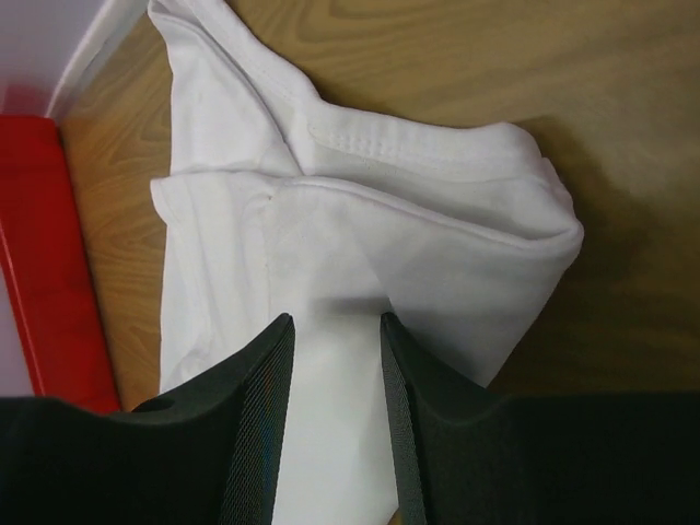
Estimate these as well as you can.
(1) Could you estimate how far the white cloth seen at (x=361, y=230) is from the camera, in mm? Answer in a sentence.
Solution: The z-distance from the camera to the white cloth seen at (x=361, y=230) is 137 millimeters.
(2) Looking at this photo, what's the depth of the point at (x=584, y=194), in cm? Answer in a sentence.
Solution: The estimated depth of the point at (x=584, y=194) from the camera is 9.6 centimeters.
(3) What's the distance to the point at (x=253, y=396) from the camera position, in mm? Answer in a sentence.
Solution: From where the picture was taken, the point at (x=253, y=396) is about 89 millimeters away.
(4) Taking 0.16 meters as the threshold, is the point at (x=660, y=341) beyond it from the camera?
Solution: no
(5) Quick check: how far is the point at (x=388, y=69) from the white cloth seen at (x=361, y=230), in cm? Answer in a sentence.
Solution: distance from the point at (x=388, y=69) to the white cloth seen at (x=361, y=230) is roughly 4.9 centimeters
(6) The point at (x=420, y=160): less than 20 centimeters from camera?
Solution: yes
